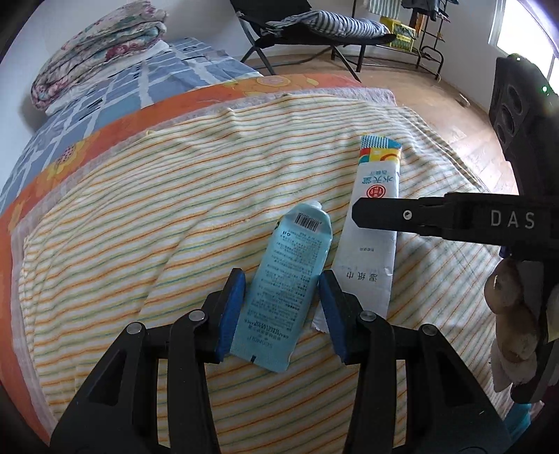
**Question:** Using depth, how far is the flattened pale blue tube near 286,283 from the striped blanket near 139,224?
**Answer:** 0.117m

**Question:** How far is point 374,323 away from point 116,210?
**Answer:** 0.193m

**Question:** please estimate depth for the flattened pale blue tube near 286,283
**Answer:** 0.117m

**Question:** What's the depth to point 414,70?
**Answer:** 1.605m

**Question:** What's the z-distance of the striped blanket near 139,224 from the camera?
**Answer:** 0.139m

